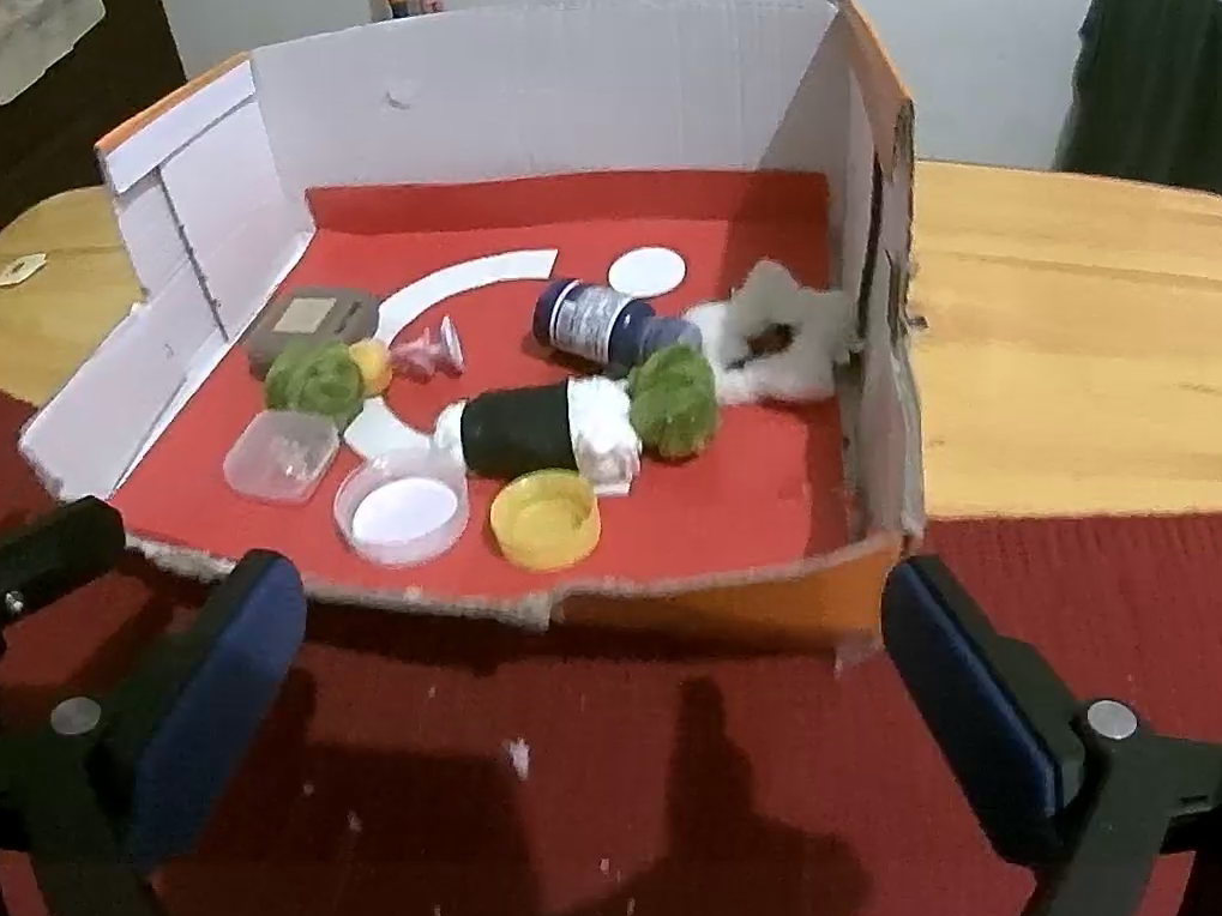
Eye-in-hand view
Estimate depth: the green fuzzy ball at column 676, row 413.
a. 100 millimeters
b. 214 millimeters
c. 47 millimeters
b
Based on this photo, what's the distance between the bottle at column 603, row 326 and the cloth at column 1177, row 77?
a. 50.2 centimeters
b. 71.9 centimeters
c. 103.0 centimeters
c
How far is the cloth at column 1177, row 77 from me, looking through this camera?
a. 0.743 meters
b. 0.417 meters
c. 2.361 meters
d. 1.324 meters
a
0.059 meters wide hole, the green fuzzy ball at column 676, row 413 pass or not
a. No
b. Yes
b
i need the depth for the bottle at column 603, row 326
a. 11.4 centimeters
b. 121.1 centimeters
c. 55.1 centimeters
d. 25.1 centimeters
d
